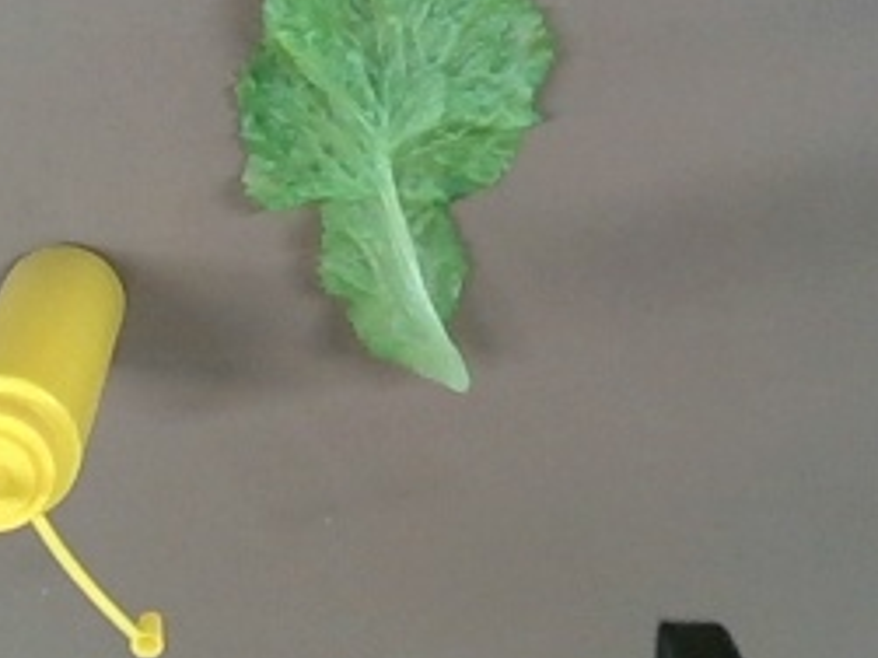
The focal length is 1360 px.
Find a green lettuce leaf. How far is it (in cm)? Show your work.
Position in the image: (393, 82)
Opposite edges: (239, 109), (500, 177)
Size in the image = √((500 - 239)² + (177 - 109)²) = 270 px
True size ≈ 10.4 cm
Distance = focal length × true size / size in the image = 1360 × 10.4 / 270 = 52.4 cm
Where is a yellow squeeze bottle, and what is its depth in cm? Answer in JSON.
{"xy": [12, 414], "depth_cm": 38.7}
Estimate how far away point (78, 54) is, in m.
0.510
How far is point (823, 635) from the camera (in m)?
0.593
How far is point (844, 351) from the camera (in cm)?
56.0
